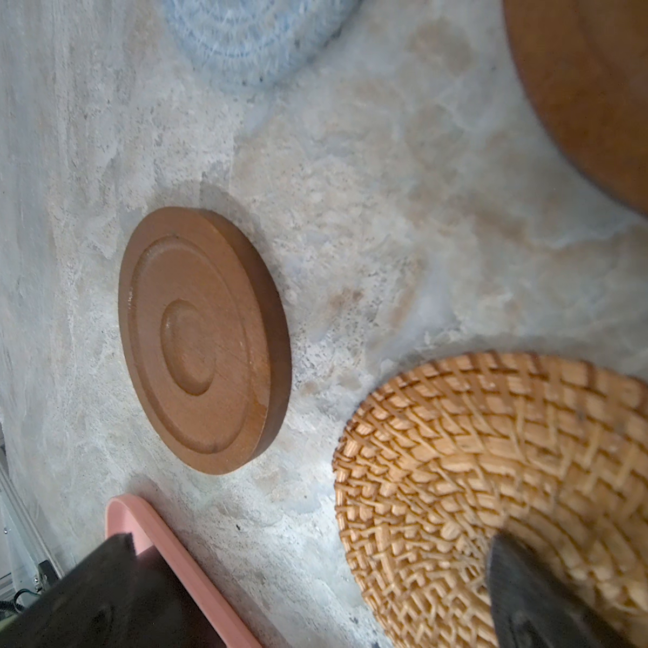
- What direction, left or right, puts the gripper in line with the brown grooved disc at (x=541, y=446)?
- right
